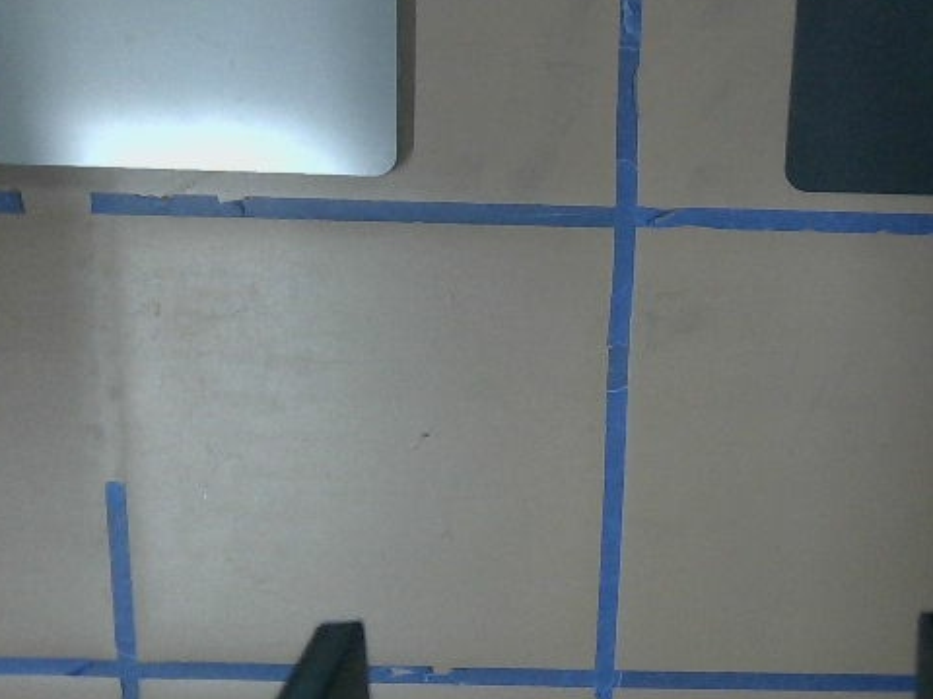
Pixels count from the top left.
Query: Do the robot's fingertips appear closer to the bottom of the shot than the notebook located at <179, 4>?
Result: yes
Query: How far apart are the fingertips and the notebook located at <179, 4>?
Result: 35.8 cm
